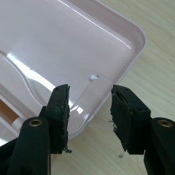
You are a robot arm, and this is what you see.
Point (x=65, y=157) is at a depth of 0.231 meters.
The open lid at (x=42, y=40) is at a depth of 0.185 meters.
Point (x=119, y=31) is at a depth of 0.198 meters.
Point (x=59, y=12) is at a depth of 0.205 meters.
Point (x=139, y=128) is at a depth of 0.076 meters.
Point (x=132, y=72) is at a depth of 0.279 meters.
